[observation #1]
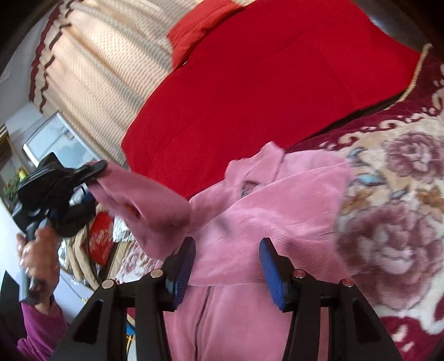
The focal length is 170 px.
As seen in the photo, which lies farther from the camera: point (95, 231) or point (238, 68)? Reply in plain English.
Point (95, 231) is the more distant one.
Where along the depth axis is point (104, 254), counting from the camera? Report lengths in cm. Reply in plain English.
The depth is 75.2 cm.
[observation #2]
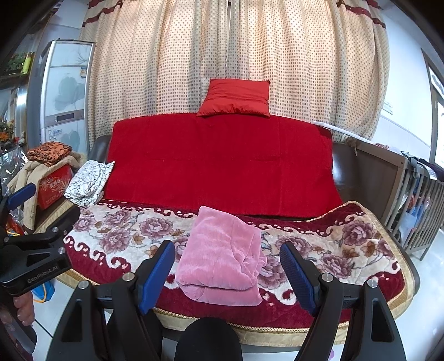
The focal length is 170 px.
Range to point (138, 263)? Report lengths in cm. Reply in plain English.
Roughly 44.0 cm from the viewpoint.
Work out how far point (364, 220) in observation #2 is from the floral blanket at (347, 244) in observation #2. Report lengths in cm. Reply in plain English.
It comes to 14.1 cm.
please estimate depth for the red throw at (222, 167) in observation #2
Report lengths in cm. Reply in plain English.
Roughly 81.9 cm from the viewpoint.
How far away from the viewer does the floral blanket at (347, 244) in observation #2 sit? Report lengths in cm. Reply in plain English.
It's about 49.9 cm away.
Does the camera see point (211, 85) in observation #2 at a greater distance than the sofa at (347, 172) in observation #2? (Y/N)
Y
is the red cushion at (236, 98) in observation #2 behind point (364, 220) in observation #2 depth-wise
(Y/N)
Y
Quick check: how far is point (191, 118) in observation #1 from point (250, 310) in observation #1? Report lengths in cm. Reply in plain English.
Just about 60.2 cm.
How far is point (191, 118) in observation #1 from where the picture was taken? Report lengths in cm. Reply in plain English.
Estimated at 57.2 cm.
